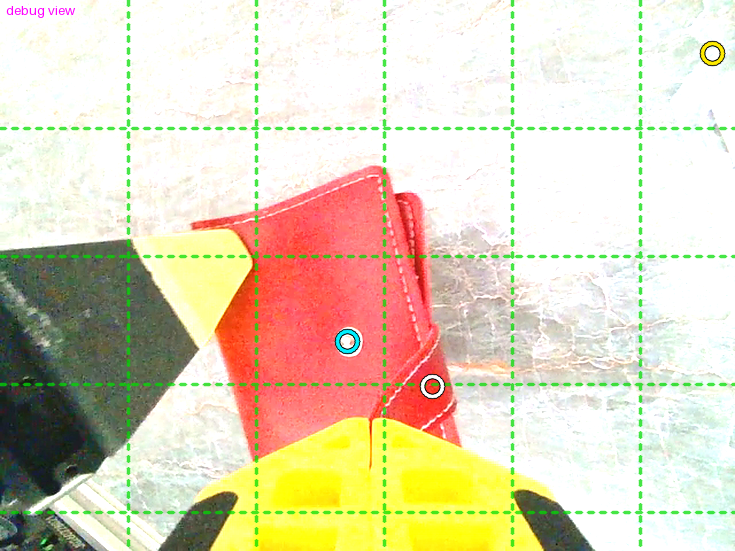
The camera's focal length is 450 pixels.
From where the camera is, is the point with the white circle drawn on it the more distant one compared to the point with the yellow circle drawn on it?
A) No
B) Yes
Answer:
A)
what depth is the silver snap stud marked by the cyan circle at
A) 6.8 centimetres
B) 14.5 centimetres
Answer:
B)
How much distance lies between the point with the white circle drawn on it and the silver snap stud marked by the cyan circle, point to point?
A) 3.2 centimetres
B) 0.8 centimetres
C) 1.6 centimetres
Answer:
A)
